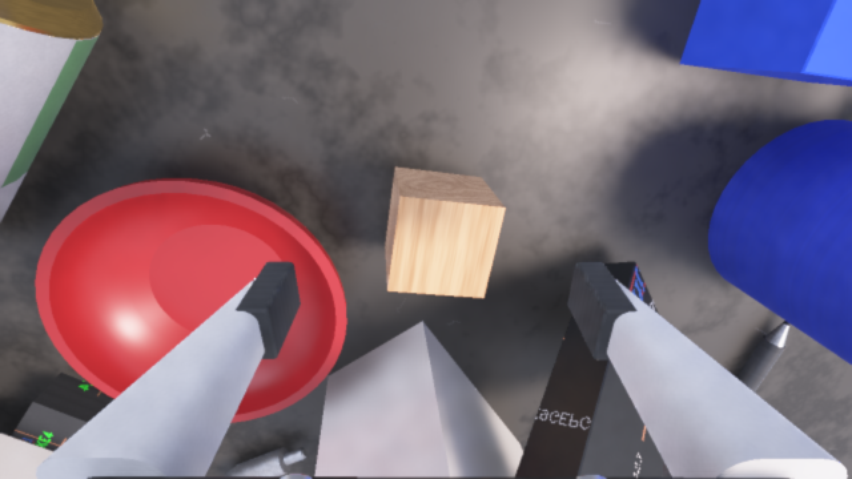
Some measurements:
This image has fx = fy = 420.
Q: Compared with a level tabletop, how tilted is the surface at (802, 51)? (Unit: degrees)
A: 89
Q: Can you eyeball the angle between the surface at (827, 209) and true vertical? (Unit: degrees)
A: 0
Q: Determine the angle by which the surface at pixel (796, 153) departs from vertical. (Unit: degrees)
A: 0
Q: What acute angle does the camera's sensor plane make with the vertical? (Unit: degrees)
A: 64
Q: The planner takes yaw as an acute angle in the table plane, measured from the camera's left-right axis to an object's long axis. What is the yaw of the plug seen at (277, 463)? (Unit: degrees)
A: 21
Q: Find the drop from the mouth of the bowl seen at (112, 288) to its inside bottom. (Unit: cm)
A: 2.3
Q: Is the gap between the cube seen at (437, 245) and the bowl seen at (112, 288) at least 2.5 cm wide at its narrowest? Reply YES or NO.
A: NO
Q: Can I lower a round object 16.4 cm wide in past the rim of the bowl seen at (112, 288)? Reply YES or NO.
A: NO
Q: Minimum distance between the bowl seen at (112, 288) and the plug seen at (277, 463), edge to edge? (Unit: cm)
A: 5.0
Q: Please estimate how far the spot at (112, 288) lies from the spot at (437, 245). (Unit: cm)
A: 12.5
